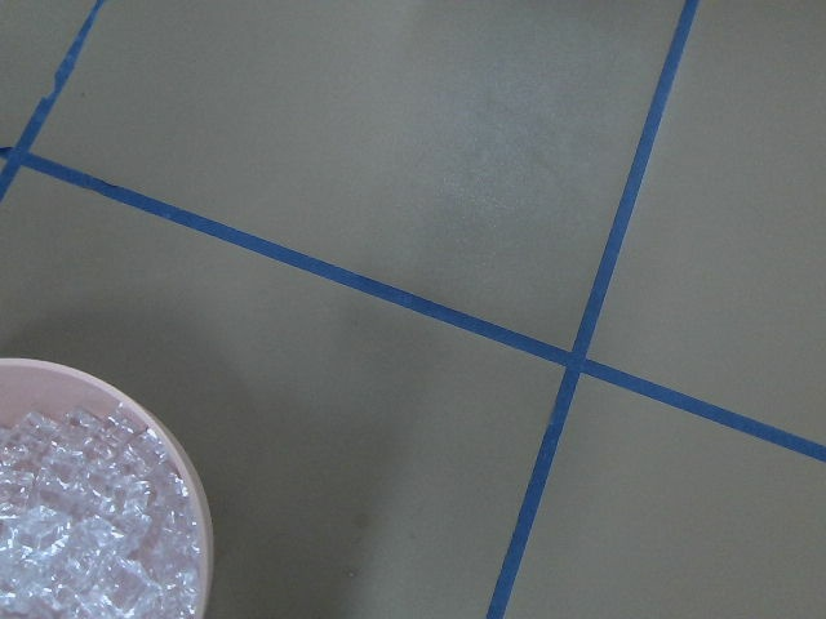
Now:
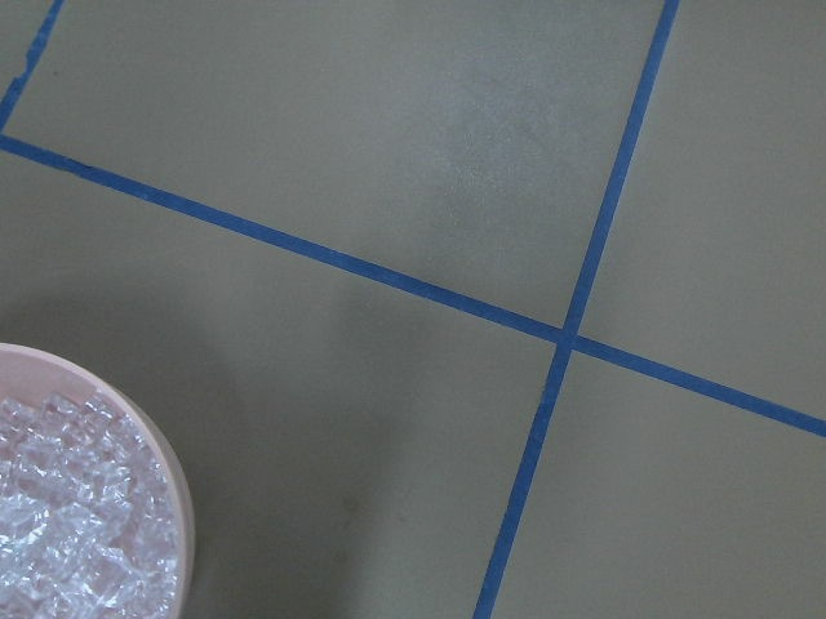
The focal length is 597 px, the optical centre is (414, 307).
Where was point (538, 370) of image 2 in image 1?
[547, 392]
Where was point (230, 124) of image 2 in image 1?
[251, 147]
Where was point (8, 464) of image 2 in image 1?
[31, 476]
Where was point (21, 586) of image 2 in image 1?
[43, 596]
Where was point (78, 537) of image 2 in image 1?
[99, 549]
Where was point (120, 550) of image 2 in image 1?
[138, 562]
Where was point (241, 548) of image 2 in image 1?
[255, 562]
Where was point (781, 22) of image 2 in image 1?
[786, 56]
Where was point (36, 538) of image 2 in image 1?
[58, 549]
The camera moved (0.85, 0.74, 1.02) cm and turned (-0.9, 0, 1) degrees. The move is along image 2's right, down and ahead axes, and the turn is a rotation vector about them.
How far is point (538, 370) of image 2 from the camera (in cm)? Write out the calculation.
In image 1: (547, 392)
Lens distortion: small
Corrected for the turn = (547, 392) rotated by (0.9, 0, -1) degrees = (548, 380)
Disparity in x = 548 - 538 = 10 px
Pixels from centre = 548 - 414 = 134 px
Depth = (focal length * move right - pixels from centre * move ahead) / disparity = (597 * 0.85 - 134 * 1.02) / 10 = (507.45 - 136.68) / 10 = 370.77 / 10 = 37.1 cm
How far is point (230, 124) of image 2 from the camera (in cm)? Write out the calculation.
In image 1: (251, 147)
Lens distortion: small
Corrected for the turn = (251, 147) rotated by (0.9, 0, -1) degrees = (247, 140)
Disparity in x = 247 - 230 = 17 px
Pixels from centre = 247 - 414 = -167 px
Depth = (focal length * move right - pixels from centre * move ahead) / disparity = (597 * 0.85 - (-167) * 1.02) / 17 = (507.45 - (-170.34)) / 17 = 677.79 / 17 = 39.9 cm
